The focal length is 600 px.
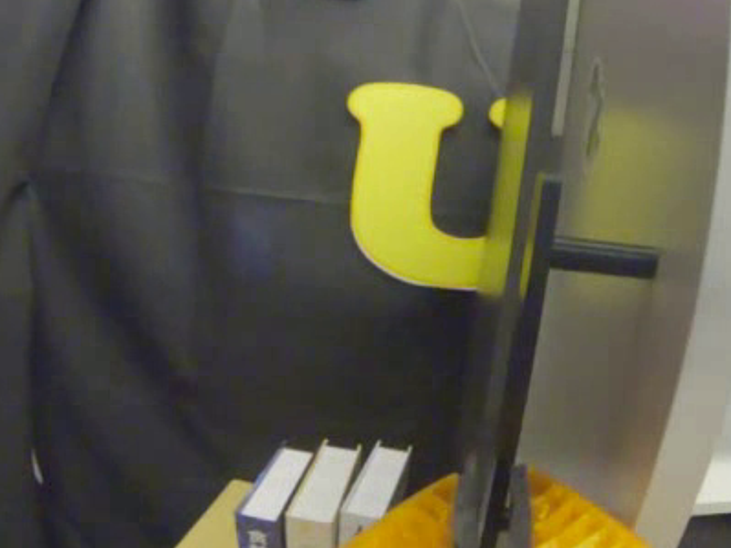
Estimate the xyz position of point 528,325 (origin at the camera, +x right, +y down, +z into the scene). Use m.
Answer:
(0.030, 0.011, 0.106)

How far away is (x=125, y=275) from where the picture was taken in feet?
1.259

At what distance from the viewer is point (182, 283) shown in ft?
1.256

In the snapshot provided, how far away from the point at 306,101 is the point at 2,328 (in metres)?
0.275

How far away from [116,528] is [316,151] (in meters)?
0.393

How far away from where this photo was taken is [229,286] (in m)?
0.382

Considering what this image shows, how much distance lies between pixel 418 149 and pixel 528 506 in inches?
11.15

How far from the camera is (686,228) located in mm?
91

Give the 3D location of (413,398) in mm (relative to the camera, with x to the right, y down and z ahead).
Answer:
(29, 94, 379)

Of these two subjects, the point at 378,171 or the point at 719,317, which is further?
the point at 378,171

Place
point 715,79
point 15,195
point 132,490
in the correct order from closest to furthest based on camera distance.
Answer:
point 715,79
point 15,195
point 132,490

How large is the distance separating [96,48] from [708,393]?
419mm

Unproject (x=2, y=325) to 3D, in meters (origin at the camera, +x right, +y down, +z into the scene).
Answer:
(-0.252, 0.049, 0.348)

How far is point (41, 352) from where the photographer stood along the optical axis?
0.402 meters

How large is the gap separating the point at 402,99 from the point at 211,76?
130mm

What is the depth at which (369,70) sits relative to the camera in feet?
1.152

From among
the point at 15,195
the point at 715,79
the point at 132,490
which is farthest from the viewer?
the point at 132,490

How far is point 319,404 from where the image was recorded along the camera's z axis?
389 mm

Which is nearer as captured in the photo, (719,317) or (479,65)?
(719,317)

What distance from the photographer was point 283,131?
363mm

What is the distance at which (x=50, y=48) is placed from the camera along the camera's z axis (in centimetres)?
32.8

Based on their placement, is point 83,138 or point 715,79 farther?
point 83,138

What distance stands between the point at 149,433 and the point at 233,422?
0.236 ft
